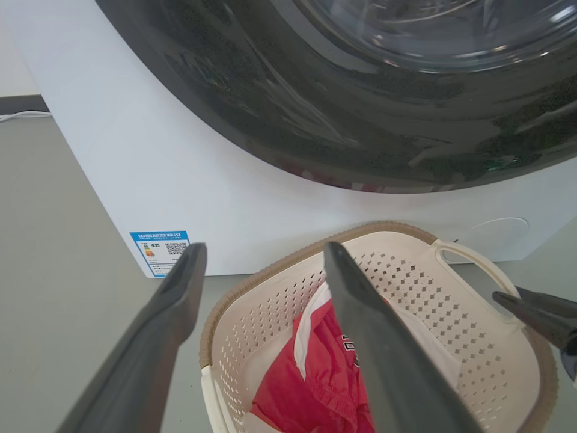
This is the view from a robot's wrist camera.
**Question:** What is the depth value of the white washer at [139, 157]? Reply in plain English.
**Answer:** The camera is separated from the white washer at [139, 157] by 29.1cm.

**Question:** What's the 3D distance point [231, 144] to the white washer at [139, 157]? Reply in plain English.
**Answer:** distance from point [231, 144] to the white washer at [139, 157] is roughly 9.6cm

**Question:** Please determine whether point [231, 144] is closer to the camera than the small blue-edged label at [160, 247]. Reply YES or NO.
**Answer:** YES

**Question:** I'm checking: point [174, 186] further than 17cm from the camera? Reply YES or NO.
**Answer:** YES

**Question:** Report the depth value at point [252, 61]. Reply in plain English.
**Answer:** Measured from the camera, point [252, 61] is 21.2cm away.

